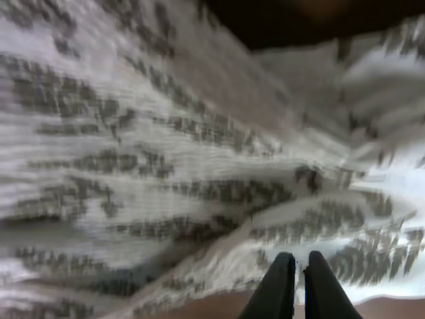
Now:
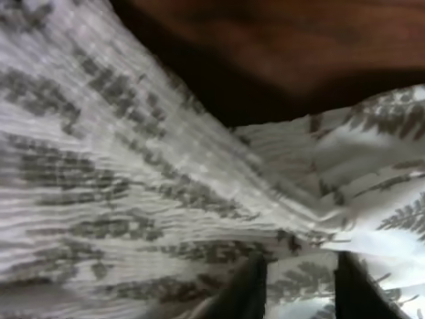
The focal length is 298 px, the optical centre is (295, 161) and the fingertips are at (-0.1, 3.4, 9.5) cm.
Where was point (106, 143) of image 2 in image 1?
[108, 64]
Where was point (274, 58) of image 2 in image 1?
out of view
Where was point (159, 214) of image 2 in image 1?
[169, 149]
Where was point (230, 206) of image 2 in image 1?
[247, 141]
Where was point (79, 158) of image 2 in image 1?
[79, 83]
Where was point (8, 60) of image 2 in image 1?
out of view
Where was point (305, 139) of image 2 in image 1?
[333, 66]
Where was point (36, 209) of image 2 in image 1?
[36, 139]
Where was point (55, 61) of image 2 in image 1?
out of view
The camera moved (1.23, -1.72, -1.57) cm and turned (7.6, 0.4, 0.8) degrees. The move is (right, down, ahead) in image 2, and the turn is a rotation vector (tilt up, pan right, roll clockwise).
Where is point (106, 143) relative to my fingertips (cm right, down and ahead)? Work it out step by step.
Same point in image 1: (108, 64)
Lens distortion: small
Without the rotation = (108, 64) rotated by (-7.6, -0.4, -0.8) degrees = (110, 108)
Disparity in y = 108 − 143 = -35 px
Pixels from centre = 108 − 161 = -53 px
Depth = (focal length × move down − pixels from centre × move ahead) ÷ disparity = (298 × (-1.72) − (-53) × (-1.57)) ÷ (-35) = (-512.56 − 83.21) ÷ (-35) = -595.77 ÷ (-35) = 17.0 cm
Right of the camera = (x − centre x) × depth ÷ focal length = (106 − 295) × 17.0 ÷ 298 = -10.8 cm
Down from the camera = (y − centre y) × depth ÷ focal length = (143 − 161) × 17.0 ÷ 298 = -1.0 cm
Offset = (right, down, depth) − fingertips = (-10.8, -1.0, 17.0) − (-0.1, 3.4, 9.5) = (-10.7, -4.4, 7.5) cm
Is that point where the fingertips would close? no
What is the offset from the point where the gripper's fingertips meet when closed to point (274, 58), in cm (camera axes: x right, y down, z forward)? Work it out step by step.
Same point in image 1: out of view, so can't triangulate
Depth by eye ≈ 17.4 cm
Right of the camera = (x − centre x) × depth ÷ focal length = (274 − 295) × 17.4 ÷ 298 = -1.2 cm
Down from the camera = (y − centre y) × depth ÷ focal length = (58 − 161) × 17.4 ÷ 298 = -6.0 cm
Offset = (right, down, depth) − fingertips = (-1.2, -6.0, 17.4) − (-0.1, 3.4, 9.5) = (-1.1, -9.4, 7.9) cm
Is that point where the fingertips would close? no
